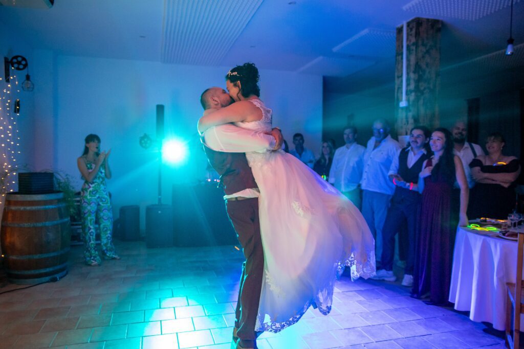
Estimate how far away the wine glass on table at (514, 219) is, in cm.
266.6
